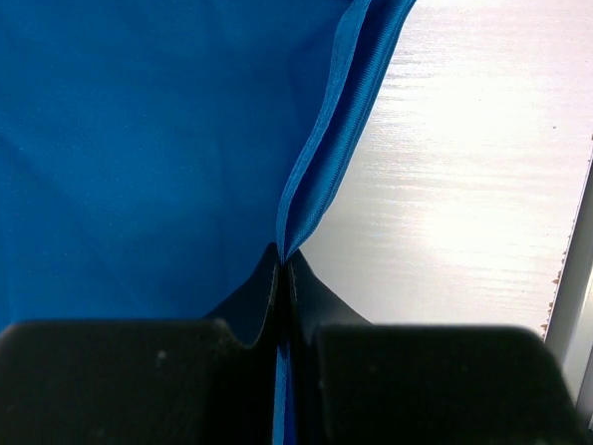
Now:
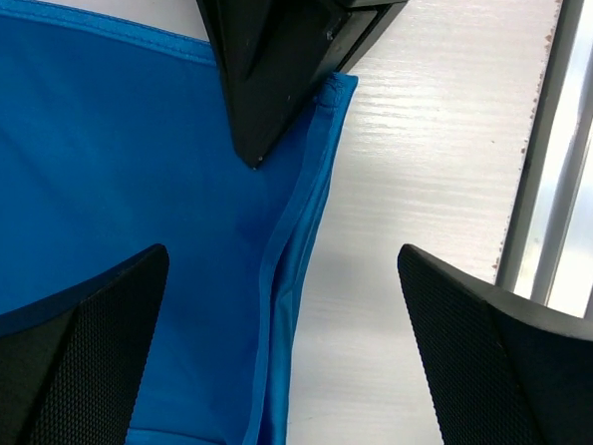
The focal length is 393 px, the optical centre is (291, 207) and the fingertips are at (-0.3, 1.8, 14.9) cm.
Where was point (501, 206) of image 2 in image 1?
[565, 207]
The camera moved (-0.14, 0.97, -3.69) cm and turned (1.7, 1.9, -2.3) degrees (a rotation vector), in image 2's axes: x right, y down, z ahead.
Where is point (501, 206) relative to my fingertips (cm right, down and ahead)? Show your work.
Same point in image 1: (565, 207)
Lens distortion: small
Without the rotation = (565, 207) rotated by (-1.7, -1.9, 2.3) degrees = (546, 229)
Shift in x = 546 - 501 = 45 px
Pixels from centre = 546 - 291 = 255 px
Depth = (focal length * move right - pixels from centre * move ahead) / shift = (393 * (-0.14) - 255 * (-3.69)) / 45 = (-55.02 - (-940.95)) / 45 = 885.93 / 45 = 19.7 cm
Right of the camera: about 10.7 cm
Down from the camera: about -0.1 cm
Offset = (right, down, depth) - fingertips = (10.7, -0.1, 19.7) - (-0.3, 1.8, 14.9) = (11.0, -1.9, 4.8) cm
Between the fingers? no
